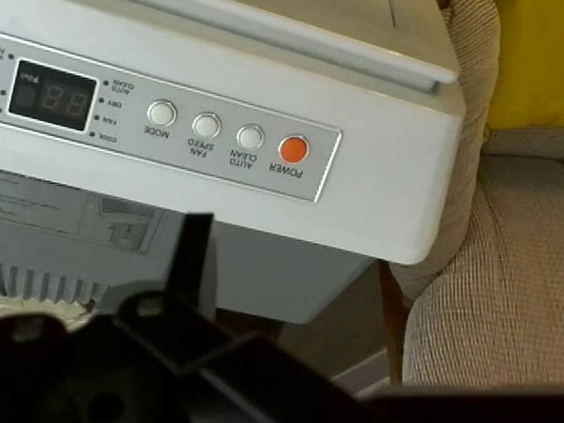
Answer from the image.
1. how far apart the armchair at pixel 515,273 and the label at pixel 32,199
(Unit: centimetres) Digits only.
57.7
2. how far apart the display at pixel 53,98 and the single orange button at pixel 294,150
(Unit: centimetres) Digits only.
13.6
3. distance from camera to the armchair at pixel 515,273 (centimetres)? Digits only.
79.5
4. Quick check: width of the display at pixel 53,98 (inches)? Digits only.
1.6
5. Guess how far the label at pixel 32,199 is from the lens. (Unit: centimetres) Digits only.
42.3
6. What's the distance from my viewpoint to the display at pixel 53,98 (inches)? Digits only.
14.4
